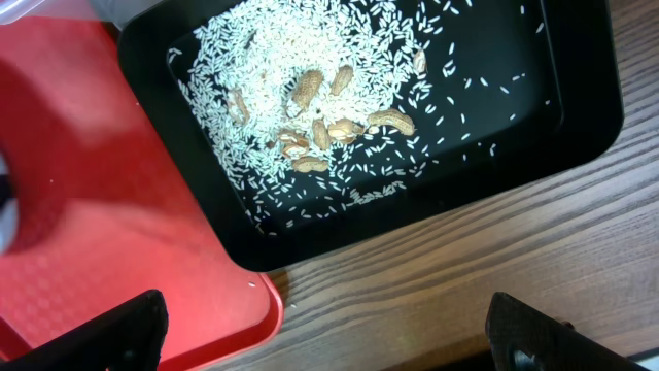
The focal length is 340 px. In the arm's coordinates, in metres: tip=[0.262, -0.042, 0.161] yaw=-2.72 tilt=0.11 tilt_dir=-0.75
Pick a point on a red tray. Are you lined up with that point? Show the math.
Red tray: at (117, 240)
Where the gripper would land: (337, 160)
Gap right in the picture ≈ -0.193 m
Gap up in the picture ≈ -0.079 m
Picture right, in the arm's axes = (cos(yaw), sin(yaw)) = (cos(-2.72), sin(-2.72)) = (-0.912, -0.409)
Picture up, in the arm's axes = (-sin(yaw), cos(yaw)) = (0.409, -0.912)
Move = gap right × picture right + gap up × picture up = -0.193 × (-0.912, -0.409) + (-0.079) × (0.409, -0.912) = (0.144, 0.151) m
Target = tip + move = (0.262, -0.042) + (0.144, 0.151) = (0.406, 0.109) m
Distance to move = √(0.144² + 0.151²) = 0.209 m
Lined up (within 0.02 m)? 0.209 ≥ 0.02, so no
